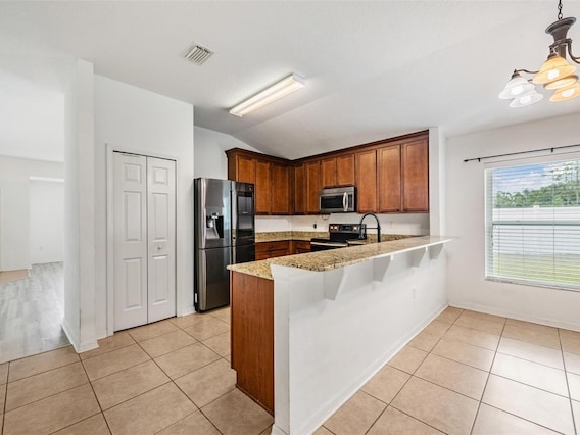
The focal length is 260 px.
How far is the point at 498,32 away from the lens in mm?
2220

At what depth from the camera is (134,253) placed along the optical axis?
3132mm

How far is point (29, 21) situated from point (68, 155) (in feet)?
4.58

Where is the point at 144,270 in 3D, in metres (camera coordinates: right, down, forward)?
(-1.77, 0.64, 3.21)

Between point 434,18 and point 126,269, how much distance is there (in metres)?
3.89

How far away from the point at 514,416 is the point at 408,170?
3.09 metres

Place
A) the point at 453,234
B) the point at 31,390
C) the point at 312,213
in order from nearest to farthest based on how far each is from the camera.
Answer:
the point at 31,390, the point at 453,234, the point at 312,213

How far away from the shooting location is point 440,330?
307cm

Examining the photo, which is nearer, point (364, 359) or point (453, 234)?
point (364, 359)

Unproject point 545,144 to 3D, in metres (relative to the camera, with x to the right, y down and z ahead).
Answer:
(3.19, -0.91, 3.21)

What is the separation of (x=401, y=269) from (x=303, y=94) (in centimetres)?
247

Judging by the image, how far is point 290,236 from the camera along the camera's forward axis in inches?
228

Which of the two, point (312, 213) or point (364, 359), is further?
point (312, 213)

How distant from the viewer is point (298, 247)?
17.8 feet

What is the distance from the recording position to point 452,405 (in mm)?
1820

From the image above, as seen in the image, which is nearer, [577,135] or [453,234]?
[577,135]

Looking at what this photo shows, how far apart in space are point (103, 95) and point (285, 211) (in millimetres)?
3500

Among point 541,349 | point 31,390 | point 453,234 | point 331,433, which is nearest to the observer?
point 331,433

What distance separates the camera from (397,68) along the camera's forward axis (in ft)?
9.21

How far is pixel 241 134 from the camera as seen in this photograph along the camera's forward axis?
15.9 ft

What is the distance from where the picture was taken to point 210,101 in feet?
11.7

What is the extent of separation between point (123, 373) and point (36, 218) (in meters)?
8.08

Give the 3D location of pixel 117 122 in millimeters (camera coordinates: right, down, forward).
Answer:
(-1956, -1089, 3006)
